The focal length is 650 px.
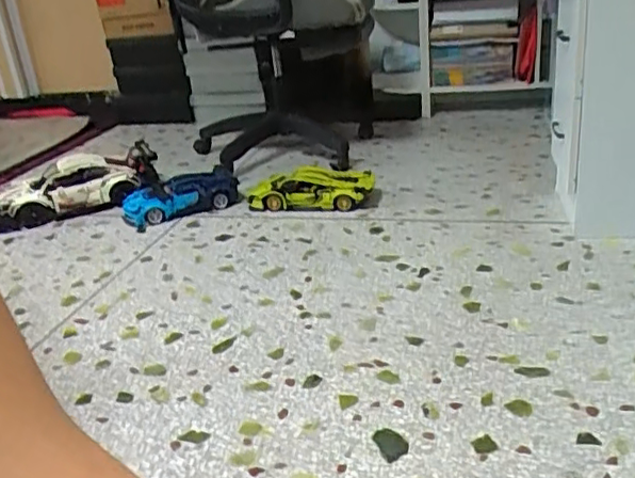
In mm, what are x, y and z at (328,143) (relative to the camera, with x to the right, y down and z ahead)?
(38, -323, 2191)

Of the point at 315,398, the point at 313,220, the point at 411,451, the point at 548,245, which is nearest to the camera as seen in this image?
the point at 411,451

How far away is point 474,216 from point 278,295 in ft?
1.91

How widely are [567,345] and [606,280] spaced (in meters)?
0.25

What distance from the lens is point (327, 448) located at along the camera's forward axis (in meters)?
0.92

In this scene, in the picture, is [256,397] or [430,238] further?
[430,238]

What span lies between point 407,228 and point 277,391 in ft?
2.20

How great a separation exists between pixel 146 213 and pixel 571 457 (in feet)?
4.34

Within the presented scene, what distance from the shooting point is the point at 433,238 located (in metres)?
1.55

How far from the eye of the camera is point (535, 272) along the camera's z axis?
4.388 ft

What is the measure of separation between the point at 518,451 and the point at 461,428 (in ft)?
0.28

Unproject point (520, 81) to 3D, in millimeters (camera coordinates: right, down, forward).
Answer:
(773, -598, 2462)

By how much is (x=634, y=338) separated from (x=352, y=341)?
47.9 cm

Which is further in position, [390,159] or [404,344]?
[390,159]

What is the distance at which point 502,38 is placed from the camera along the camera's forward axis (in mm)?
2529

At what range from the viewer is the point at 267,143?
2.50 m

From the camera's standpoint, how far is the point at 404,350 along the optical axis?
3.704 feet

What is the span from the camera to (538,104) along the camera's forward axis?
236.2 cm

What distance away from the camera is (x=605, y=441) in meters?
0.87

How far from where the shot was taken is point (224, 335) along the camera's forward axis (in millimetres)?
1233

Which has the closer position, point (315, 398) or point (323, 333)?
point (315, 398)

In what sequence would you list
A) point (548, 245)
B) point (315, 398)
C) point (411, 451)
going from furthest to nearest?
point (548, 245), point (315, 398), point (411, 451)

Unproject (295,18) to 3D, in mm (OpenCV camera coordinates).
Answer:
(-70, -703, 2067)
